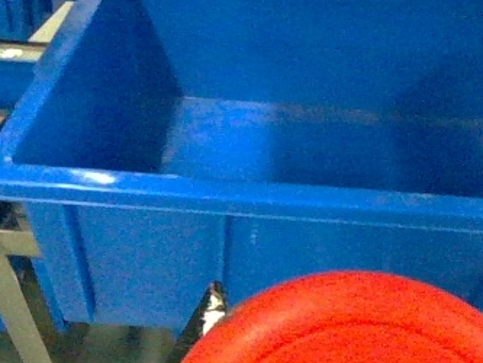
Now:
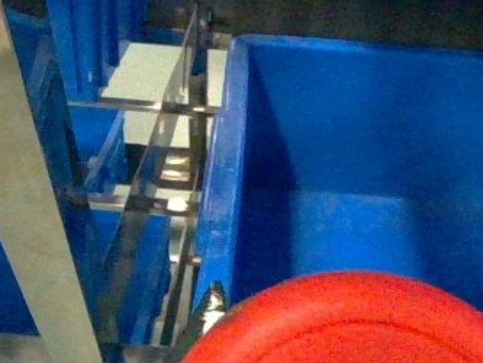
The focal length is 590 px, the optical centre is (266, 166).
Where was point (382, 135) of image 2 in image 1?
[246, 44]
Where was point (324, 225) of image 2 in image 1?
[199, 123]
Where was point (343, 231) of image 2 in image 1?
[215, 127]
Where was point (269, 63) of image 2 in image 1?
out of view
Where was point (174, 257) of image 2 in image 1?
hidden
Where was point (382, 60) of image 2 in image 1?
out of view
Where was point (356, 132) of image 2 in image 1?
[223, 41]
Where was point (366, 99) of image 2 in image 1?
[227, 9]
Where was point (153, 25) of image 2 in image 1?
out of view
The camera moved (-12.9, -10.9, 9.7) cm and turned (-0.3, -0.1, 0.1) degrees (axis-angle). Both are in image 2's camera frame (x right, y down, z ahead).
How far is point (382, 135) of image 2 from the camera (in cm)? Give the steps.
Match in image 1: (246, 44)
Lens distortion: small
Without the rotation = (246, 44) rotated by (0.3, 0.1, -0.1) degrees = (247, 41)
Parallax in x = 247 − 382 = -135 px
Pixels from centre = 247 − 266 = -19 px
Depth = (focal length × move right − pixels from centre × move ahead) / parallax = (590 × (-12.9) − (-19) × 9.7) / (-135) = (-7611 − (-184.3)) / (-135) = -7426.7 / (-135) = 55.0 cm
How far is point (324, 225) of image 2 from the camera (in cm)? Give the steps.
Match in image 1: (199, 123)
Lens distortion: small
Without the rotation = (199, 123) rotated by (0.3, 0.1, -0.1) degrees = (200, 120)
Parallax in x = 200 − 324 = -124 px
Pixels from centre = 200 − 266 = -66 px
Depth = (focal length × move right − pixels from centre × move ahead) / parallax = (590 × (-12.9) − (-66) × 9.7) / (-124) = (-7611 − (-640.2)) / (-124) = -6970.8 / (-124) = 56.2 cm
